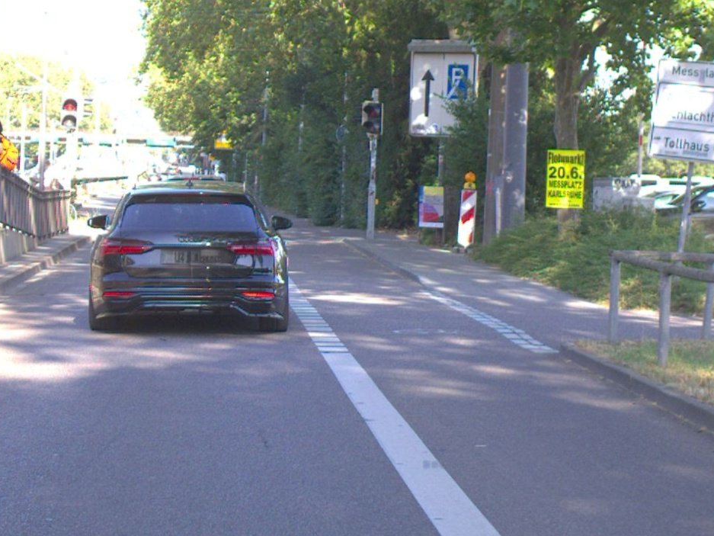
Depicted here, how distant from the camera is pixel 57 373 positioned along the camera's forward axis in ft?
61.7

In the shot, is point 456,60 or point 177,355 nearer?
point 177,355

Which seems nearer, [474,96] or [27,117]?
[27,117]

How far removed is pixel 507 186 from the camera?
177ft

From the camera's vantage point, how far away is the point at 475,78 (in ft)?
180

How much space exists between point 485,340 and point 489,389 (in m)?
5.30

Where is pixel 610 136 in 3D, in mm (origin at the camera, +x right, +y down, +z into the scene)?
(4941, -2562, 51235)

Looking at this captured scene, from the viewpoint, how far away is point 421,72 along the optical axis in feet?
213

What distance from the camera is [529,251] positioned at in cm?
4331

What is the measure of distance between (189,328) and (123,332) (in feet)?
3.34

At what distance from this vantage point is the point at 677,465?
13810 mm

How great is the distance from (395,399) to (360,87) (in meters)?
54.3

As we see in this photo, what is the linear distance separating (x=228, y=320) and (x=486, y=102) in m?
29.4

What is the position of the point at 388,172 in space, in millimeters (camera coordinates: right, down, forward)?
(830, -2530, 69656)

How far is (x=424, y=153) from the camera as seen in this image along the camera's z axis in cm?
6643

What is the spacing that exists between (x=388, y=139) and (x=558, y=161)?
18.4 meters

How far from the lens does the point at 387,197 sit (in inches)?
2753

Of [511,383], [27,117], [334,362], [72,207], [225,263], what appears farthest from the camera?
[72,207]

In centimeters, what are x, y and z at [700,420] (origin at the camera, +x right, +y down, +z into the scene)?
(210, 93, 1619)

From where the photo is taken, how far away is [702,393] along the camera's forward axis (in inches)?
667

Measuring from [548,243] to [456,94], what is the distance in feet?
42.7

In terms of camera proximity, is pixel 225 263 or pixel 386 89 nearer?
pixel 225 263

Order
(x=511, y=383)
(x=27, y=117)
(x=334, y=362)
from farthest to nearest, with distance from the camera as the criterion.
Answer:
1. (x=27, y=117)
2. (x=334, y=362)
3. (x=511, y=383)
